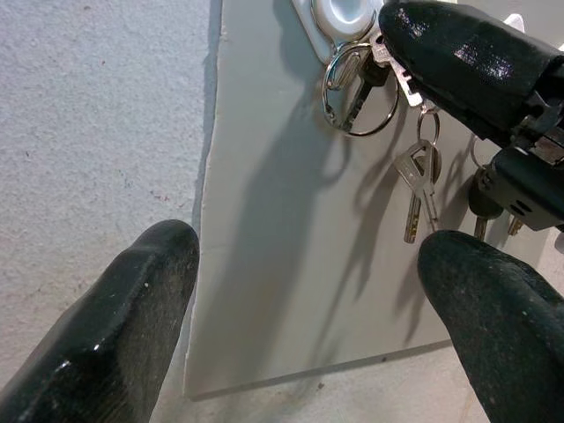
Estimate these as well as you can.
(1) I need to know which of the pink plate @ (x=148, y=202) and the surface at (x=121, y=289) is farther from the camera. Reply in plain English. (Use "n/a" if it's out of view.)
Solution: n/a
